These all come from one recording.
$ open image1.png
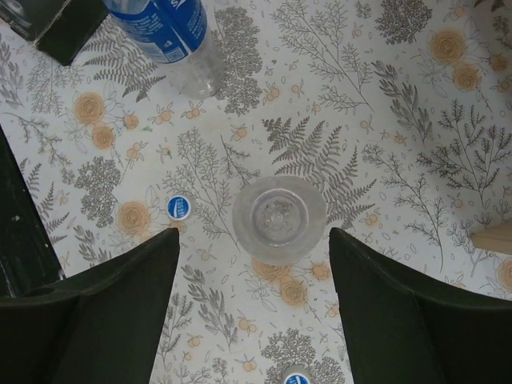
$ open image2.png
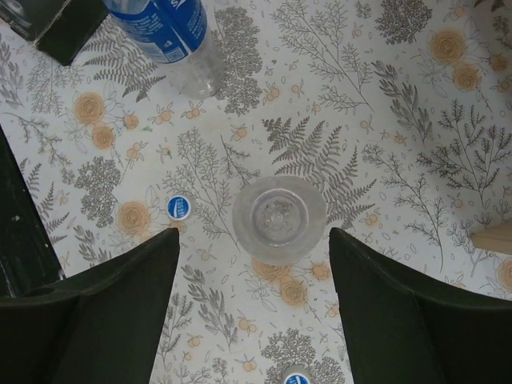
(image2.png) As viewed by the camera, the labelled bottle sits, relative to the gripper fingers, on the left.
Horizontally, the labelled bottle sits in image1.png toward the left.
